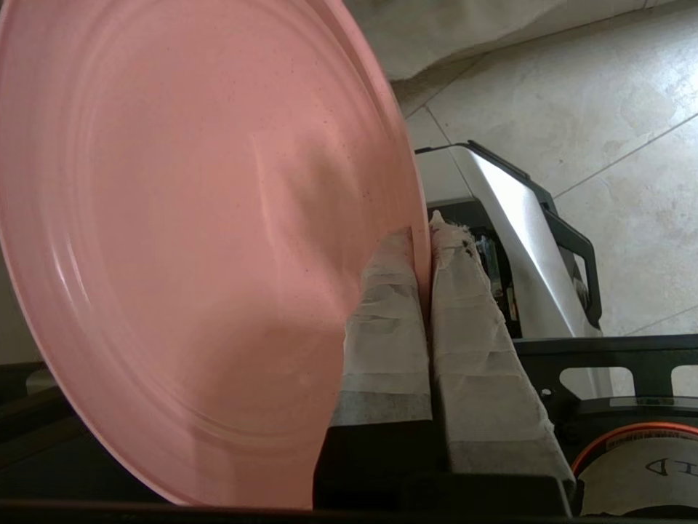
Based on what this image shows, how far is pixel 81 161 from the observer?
20.1cm

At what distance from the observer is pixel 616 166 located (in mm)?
891

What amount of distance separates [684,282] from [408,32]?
72.7 cm

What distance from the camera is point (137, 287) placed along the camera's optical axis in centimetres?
21.3

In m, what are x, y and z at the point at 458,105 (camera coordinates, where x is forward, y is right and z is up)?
(1.008, 0.238, 0.340)

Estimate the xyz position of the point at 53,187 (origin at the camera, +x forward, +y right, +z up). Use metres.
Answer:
(0.200, -0.121, 0.030)

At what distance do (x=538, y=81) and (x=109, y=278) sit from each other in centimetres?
93.5

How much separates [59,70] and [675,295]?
1.05m

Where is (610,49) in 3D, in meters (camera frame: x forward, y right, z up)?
(0.847, 0.491, 0.399)

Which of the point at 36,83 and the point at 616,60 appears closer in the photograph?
the point at 36,83

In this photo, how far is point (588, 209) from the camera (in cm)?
93.5

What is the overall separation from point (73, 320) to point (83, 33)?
0.11 meters

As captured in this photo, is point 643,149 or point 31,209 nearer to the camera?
point 31,209

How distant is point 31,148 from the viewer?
19.1 centimetres

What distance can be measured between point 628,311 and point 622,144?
13.54 inches

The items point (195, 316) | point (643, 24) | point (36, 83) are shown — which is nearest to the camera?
point (36, 83)

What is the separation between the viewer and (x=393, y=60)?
69.1 cm

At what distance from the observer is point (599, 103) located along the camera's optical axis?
2.882 ft

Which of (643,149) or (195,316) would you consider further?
(643,149)

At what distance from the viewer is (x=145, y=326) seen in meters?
0.21

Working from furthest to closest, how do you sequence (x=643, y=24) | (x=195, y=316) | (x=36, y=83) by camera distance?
(x=643, y=24) > (x=195, y=316) > (x=36, y=83)

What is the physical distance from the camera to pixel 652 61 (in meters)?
0.82

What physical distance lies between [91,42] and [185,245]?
83mm
